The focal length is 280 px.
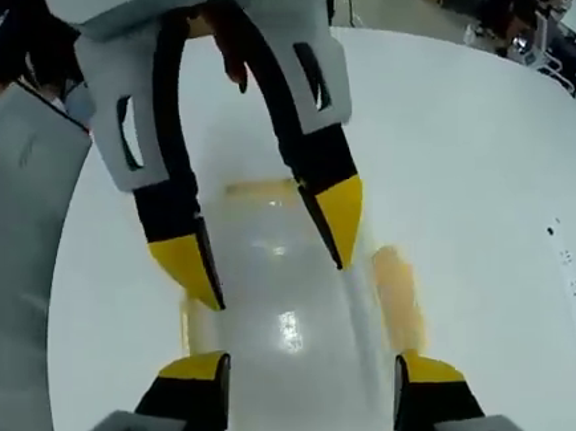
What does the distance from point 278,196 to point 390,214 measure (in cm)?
10.8

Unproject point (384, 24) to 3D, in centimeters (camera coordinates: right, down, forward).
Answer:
(90.8, -191.0, 217.4)

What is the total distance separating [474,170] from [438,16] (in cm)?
382.2

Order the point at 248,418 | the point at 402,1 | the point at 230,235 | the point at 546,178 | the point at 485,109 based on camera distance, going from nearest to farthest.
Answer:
1. the point at 248,418
2. the point at 230,235
3. the point at 546,178
4. the point at 485,109
5. the point at 402,1

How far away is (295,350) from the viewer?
0.192 meters

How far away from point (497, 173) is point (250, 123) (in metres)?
0.316

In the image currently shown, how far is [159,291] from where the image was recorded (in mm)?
216

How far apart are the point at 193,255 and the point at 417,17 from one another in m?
3.606

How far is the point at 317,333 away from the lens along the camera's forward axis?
199 millimetres

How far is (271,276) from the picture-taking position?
0.223 m

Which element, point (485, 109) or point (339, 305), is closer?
point (339, 305)

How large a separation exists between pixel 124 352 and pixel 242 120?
0.276 metres

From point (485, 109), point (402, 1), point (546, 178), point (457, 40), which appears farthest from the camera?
point (402, 1)

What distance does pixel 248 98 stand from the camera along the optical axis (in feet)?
1.114

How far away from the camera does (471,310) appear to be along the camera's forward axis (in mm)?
200

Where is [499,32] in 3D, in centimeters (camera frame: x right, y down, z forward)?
(264.5, -241.3, 221.7)

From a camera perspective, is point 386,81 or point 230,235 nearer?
point 230,235

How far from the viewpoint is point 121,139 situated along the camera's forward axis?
0.088 metres

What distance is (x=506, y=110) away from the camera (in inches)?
14.14

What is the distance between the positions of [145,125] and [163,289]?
169 mm

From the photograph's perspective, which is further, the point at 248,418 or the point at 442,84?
the point at 442,84

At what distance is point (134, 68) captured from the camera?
78 millimetres

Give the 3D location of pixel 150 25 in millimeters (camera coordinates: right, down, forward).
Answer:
(-49, -66, 72)
